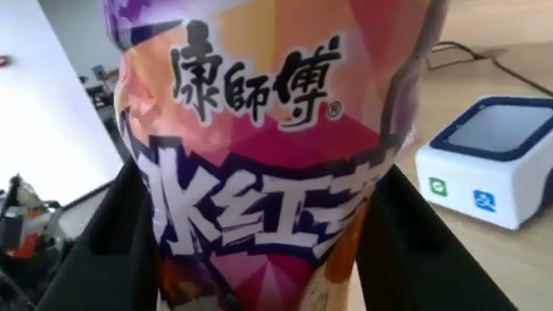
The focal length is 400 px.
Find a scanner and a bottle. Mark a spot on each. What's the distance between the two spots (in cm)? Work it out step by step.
Scanner: at (502, 162), depth ≈ 31.3 cm
Bottle: at (262, 138), depth ≈ 6.4 cm
Difference in the image plane ≈ 21.8 cm
Depth difference = 31.3 - 6.4 = 24.9 cm
Total distance = √(difference in the image plane² + depth difference²) = √(21.8² + 24.9²) = 33.1 cm
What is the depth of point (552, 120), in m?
0.326
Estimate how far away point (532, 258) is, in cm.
29.3
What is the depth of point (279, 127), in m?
0.063
